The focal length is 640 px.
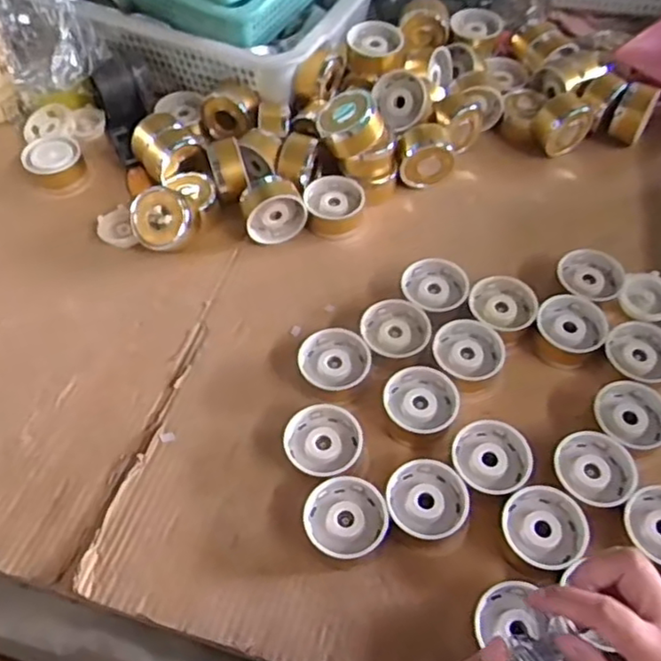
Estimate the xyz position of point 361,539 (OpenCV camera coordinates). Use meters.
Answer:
(0.025, 0.167, 0.501)

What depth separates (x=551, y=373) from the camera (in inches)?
23.24

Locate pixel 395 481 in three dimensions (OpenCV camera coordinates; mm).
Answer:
(55, 128, 534)

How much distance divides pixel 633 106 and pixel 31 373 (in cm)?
66.8

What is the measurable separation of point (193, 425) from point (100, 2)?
0.56 meters

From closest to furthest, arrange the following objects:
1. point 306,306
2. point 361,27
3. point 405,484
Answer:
point 405,484, point 306,306, point 361,27

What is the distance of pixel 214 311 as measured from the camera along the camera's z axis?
2.175 feet

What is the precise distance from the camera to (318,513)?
52.2 cm

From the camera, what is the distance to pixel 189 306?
66.5 centimetres

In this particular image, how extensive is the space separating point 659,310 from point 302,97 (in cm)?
45.2

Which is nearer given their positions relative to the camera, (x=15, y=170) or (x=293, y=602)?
(x=293, y=602)

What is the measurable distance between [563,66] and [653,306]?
30.5 centimetres

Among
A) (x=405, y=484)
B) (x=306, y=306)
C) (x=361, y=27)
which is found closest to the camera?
(x=405, y=484)

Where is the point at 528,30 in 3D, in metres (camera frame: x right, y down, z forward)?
(0.233, -0.353, 0.767)

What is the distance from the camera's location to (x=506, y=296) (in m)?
0.61

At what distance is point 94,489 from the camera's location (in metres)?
0.56

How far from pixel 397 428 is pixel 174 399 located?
0.699 feet

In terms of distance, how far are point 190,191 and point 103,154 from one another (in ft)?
0.53

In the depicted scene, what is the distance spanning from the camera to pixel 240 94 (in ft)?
2.43

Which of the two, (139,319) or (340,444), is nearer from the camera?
(340,444)

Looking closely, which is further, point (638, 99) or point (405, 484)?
point (638, 99)

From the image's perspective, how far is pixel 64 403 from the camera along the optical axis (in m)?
0.60

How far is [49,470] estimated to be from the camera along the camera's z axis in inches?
22.23
